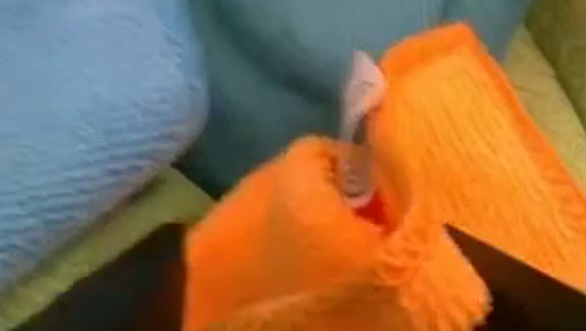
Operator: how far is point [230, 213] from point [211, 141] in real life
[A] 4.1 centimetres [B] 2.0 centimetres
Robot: [A] 4.1 centimetres
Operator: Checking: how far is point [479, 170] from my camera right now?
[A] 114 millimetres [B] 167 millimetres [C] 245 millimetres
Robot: [A] 114 millimetres
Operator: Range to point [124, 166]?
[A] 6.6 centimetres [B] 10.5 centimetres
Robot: [B] 10.5 centimetres
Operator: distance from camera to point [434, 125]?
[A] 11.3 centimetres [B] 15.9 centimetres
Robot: [A] 11.3 centimetres
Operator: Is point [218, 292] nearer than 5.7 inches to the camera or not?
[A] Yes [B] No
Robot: [A] Yes
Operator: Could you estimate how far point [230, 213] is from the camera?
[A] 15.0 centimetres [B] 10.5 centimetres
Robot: [B] 10.5 centimetres
